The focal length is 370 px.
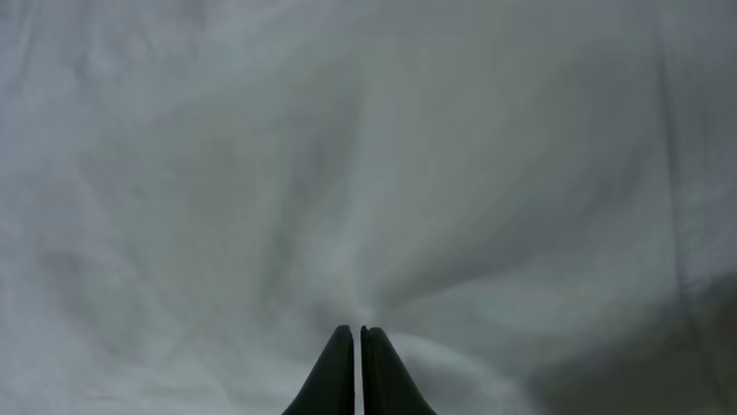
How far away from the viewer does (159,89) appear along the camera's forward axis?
104 millimetres

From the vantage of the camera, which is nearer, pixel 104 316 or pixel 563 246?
pixel 563 246

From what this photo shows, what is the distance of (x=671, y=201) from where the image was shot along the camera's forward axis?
0.286 feet

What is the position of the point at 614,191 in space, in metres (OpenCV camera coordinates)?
(0.060, -0.003, 0.089)

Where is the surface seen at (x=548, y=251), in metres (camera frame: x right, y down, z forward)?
(0.047, 0.012, 0.096)

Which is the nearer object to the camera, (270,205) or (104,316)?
(270,205)

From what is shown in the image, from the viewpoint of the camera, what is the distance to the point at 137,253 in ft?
0.397

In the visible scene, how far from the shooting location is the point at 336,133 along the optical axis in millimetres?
98

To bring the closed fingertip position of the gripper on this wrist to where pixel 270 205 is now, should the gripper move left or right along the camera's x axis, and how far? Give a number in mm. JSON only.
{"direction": "left", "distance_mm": 27}

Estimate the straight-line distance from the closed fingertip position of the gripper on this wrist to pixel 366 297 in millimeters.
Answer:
17

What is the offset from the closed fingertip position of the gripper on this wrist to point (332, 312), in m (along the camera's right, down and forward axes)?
(-0.010, -0.003, 0.018)

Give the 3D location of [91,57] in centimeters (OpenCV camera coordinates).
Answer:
(-7.8, -4.2, 10.5)

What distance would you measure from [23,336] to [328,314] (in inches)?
4.89

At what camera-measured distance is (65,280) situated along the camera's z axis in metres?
0.130

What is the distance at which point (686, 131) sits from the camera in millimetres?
83

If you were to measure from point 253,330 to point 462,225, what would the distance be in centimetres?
7.4

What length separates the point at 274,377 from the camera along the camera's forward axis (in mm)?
124

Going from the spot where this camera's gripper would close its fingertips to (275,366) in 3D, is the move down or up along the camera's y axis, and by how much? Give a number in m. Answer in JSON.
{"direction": "down", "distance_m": 0.018}

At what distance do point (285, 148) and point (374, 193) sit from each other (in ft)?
0.090

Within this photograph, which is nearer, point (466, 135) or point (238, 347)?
point (466, 135)

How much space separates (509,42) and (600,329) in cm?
7.7

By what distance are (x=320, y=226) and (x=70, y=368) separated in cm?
12.1

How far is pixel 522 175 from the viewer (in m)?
0.092

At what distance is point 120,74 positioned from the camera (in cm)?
10.5

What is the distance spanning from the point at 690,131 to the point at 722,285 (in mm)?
39
